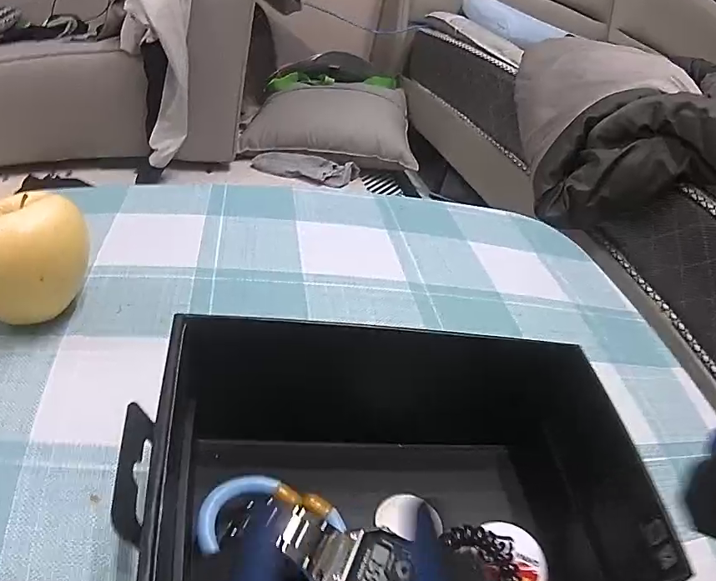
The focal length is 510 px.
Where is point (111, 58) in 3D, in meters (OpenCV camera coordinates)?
(-0.554, -0.569, 1.017)

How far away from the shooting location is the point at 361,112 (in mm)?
1406

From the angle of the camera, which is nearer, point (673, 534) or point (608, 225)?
point (673, 534)

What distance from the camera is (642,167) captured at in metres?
0.654

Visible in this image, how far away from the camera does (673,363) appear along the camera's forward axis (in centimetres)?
37.0

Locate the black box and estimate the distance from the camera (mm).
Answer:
[613, 421], 184 mm

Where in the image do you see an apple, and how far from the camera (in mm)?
[27,256], 220 mm

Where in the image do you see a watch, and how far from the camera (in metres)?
(375,575), 0.163 metres

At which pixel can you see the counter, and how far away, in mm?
[405, 254], 400 mm

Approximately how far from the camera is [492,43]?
1.247 m

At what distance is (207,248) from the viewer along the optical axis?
35.2 centimetres

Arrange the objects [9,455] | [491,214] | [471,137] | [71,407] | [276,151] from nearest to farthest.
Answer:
[9,455] < [71,407] < [491,214] < [471,137] < [276,151]

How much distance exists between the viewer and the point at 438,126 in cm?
141.5

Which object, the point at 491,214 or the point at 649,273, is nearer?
the point at 491,214

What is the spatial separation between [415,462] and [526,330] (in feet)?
0.529

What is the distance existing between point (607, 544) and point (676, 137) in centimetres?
66.0

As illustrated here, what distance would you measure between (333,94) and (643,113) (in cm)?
97.4

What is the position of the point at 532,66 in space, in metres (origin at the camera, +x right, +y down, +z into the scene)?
(0.344, -0.461, 0.919)

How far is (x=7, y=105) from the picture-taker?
1.003m

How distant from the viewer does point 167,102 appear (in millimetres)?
1092

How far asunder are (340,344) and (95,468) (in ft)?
0.395
